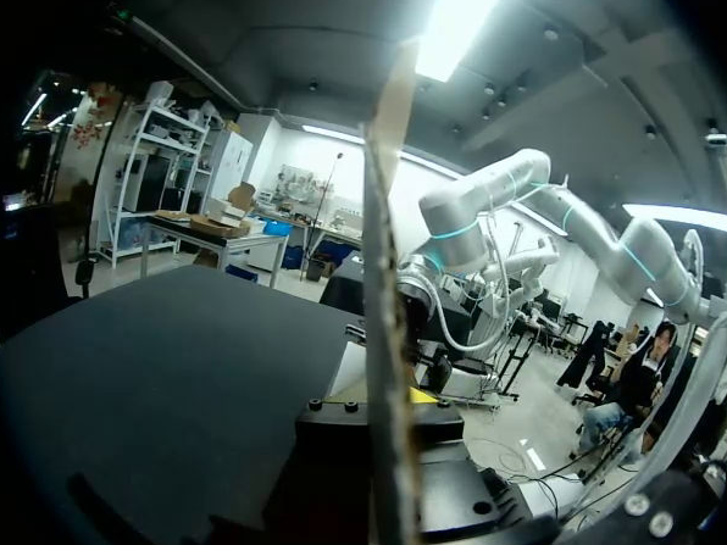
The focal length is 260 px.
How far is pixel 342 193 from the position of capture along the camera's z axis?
4.653 metres

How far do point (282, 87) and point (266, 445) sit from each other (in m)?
5.182

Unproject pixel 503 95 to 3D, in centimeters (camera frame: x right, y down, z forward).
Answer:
(165.4, -222.6, 224.9)

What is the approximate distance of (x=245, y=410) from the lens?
0.267 metres

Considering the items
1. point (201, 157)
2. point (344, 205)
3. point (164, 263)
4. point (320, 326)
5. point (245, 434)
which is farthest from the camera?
point (344, 205)

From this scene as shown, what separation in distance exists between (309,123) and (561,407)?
549.9 cm

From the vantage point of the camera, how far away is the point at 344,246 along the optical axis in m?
4.256

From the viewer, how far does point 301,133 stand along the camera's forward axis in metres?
4.431

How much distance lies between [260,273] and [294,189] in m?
2.017

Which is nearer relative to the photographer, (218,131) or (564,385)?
(564,385)

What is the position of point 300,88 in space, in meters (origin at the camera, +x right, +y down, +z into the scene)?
(-1.182, -3.351, 3.676)

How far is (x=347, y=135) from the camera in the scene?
13.436ft

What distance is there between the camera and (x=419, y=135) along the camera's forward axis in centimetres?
401.5

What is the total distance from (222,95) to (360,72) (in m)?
2.165

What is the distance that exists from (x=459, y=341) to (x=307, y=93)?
15.276 ft

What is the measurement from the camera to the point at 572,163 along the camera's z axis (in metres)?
2.854

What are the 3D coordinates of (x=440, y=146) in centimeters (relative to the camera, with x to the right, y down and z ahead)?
(134.8, -227.9, 406.9)

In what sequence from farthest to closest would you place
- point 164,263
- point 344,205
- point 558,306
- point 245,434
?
point 344,205 → point 558,306 → point 164,263 → point 245,434

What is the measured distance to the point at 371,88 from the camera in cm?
329.0

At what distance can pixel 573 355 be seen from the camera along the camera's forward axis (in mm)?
3768

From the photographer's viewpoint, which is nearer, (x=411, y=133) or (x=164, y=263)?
(x=164, y=263)

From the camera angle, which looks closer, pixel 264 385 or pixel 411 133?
pixel 264 385

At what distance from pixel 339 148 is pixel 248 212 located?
374.7 cm
